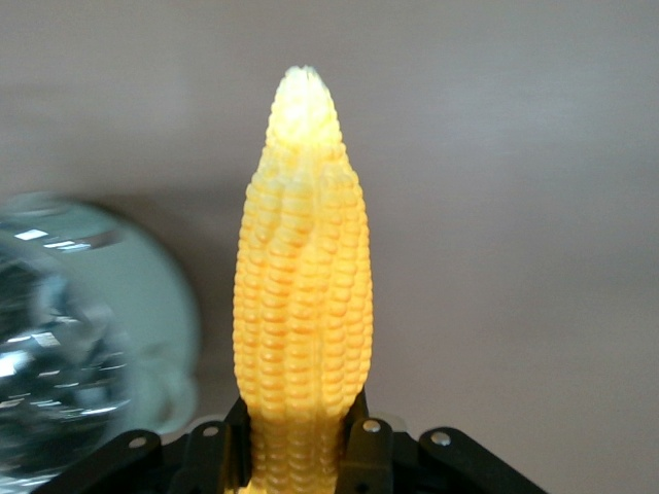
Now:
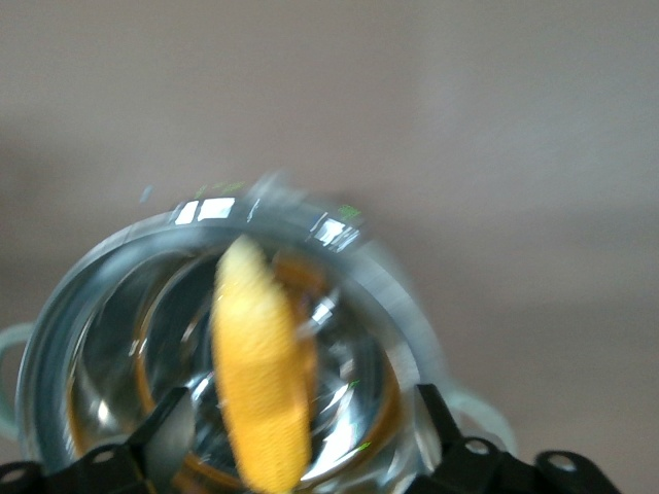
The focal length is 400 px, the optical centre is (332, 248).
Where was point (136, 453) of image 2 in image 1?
on the gripper
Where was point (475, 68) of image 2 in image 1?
[227, 86]
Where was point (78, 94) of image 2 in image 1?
out of view
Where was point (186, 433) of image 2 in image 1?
on the gripper
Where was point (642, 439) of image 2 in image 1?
[369, 382]
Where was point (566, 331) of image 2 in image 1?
hidden
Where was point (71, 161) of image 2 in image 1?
out of view
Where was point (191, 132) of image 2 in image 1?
[4, 132]
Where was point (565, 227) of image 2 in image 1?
hidden
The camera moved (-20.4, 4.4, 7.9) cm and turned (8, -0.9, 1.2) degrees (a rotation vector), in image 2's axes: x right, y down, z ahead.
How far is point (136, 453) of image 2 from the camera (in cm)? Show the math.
Same point in image 1: it moves with the camera, so can't triangulate
Depth by eye ≈ 11.2 cm
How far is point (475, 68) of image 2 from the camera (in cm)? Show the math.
Same point in image 1: (227, 86)
Lens distortion: small
Without the rotation = (227, 86) rotated by (-8, 0.9, -1.2) degrees = (236, 150)
Parallax in x = 236 - 475 = -239 px
Pixels from centre = 236 - 332 = -96 px
Depth = (focal length * move right - pixels from centre * move ahead) / parallax = (400 * (-20.4) - (-96) * 7.9) / (-239) = (-8160 - (-758.4)) / (-239) = -7401.6 / (-239) = 31.0 cm
